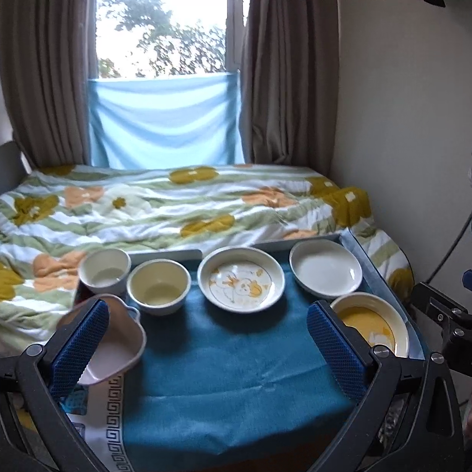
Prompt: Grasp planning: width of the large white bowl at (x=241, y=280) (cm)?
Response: 16.6 centimeters

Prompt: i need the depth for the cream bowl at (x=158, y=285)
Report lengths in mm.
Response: 432 millimeters

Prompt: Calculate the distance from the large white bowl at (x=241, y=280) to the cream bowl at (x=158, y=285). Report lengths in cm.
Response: 16.1 centimeters

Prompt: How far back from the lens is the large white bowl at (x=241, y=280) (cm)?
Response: 45.5 centimeters

